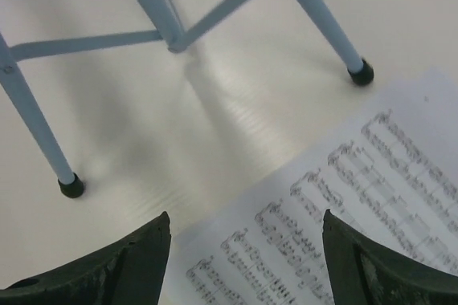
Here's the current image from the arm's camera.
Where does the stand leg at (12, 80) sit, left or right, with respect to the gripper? Left, I think.
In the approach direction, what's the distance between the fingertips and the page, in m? The page is 0.038m ahead.
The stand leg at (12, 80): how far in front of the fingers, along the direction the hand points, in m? 0.091m ahead.
